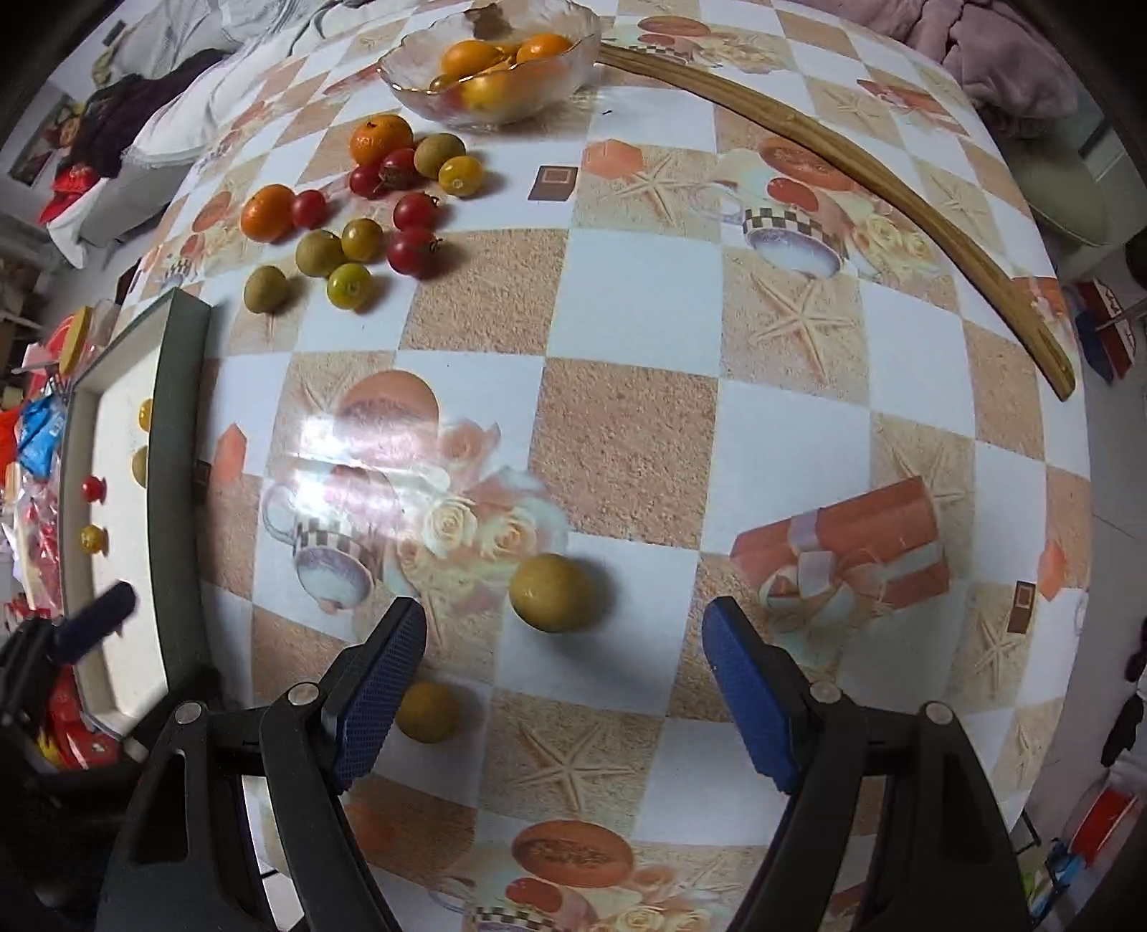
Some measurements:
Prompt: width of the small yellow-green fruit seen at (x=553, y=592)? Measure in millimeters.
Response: 28

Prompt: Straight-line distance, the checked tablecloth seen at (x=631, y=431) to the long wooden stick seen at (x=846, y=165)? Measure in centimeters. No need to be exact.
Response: 19

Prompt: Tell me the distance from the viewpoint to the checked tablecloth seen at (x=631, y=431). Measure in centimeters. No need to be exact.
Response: 16

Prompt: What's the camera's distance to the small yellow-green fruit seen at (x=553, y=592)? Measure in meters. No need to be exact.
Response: 0.14

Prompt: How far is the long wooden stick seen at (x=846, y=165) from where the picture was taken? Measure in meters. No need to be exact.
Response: 0.14

